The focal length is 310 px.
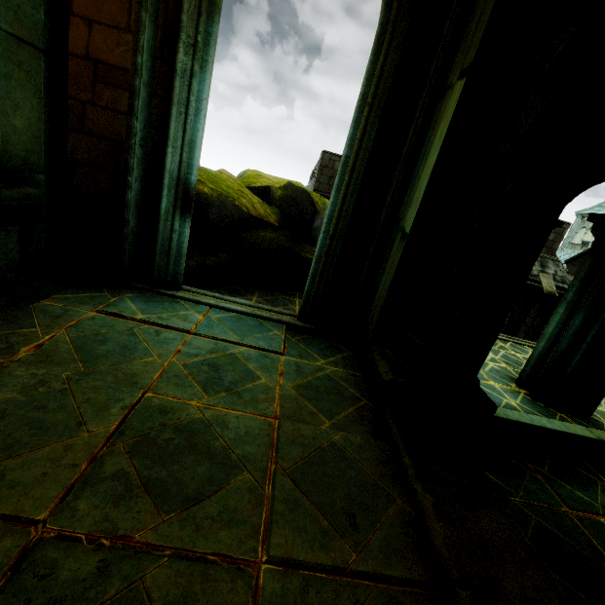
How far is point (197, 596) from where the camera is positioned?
1.47m

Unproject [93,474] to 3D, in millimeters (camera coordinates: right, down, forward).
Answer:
(-1231, 1011, 1837)

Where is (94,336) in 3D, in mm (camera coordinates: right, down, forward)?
(-2067, 335, 3092)

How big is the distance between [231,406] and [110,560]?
126 centimetres

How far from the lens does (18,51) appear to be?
2983mm

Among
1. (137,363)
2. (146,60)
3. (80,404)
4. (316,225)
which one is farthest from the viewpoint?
(316,225)

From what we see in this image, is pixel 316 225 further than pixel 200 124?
Yes

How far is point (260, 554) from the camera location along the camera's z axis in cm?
168

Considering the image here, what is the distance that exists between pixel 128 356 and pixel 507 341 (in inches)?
373

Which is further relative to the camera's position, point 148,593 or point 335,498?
point 335,498

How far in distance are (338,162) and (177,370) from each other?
52.2 ft

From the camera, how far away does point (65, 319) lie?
3.25 m

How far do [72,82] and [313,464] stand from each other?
4618 mm

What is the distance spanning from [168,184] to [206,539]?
147 inches

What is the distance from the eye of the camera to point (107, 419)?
2184mm

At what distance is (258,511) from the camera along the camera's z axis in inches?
74.4

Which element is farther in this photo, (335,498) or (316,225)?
(316,225)

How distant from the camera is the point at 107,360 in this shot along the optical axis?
2807 millimetres

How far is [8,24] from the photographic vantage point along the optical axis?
112 inches

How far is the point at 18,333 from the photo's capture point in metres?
2.84

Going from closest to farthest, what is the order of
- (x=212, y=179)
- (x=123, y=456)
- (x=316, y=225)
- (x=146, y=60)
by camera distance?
(x=123, y=456) < (x=146, y=60) < (x=212, y=179) < (x=316, y=225)

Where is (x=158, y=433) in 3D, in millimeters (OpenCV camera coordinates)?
(-1030, 930, 2231)

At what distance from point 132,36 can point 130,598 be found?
15.1ft
